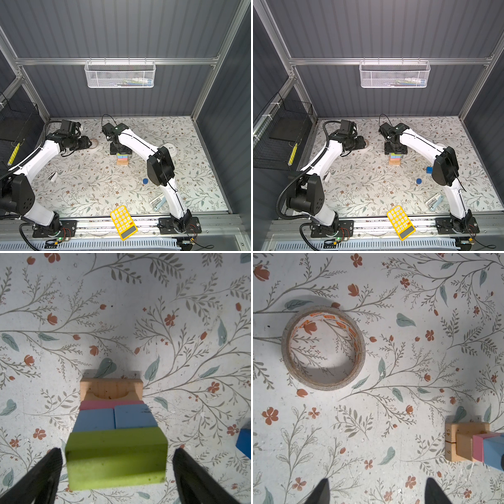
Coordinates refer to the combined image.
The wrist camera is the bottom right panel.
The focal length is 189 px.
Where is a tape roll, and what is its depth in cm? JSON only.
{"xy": [324, 348], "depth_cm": 23.4}
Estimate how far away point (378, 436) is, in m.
0.251
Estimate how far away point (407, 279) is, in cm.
28.1
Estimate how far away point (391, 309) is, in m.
0.269
